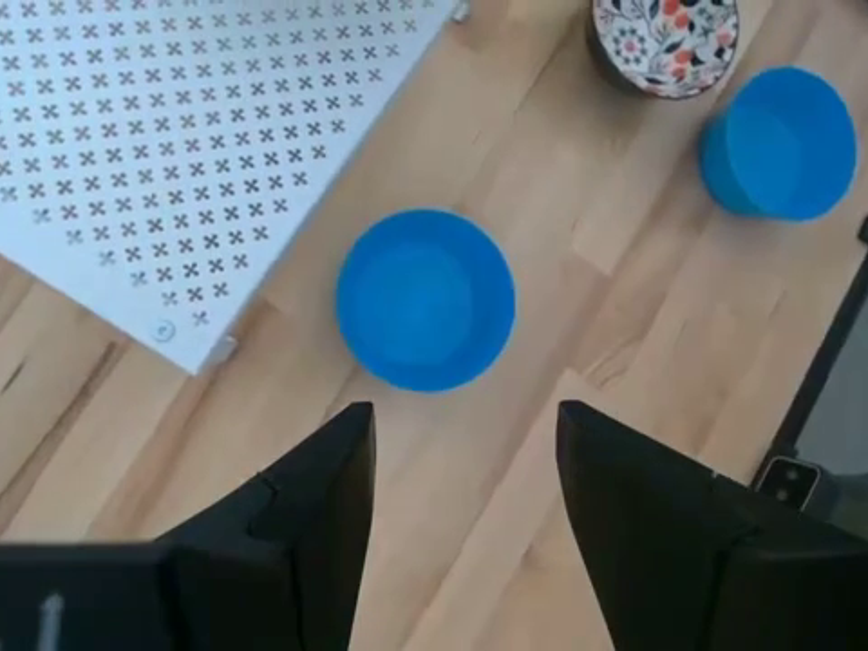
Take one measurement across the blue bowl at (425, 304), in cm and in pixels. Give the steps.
Actual size: about 12.1 cm
Edge pixels: (425, 210), (425, 391)
Size in the image = 391 - 210 = 181 px
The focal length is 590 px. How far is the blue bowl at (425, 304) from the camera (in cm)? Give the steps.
Distance from the camera = focal length * actual size / size in the image = 590 * 12.1 / 181 = 39.4 cm
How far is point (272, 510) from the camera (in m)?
0.065
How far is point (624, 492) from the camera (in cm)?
7.9
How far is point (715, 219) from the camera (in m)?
0.487
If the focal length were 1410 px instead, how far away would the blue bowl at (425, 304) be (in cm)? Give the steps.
Distance from the camera = focal length * actual size / size in the image = 1410 * 12.1 / 181 = 94.3 cm
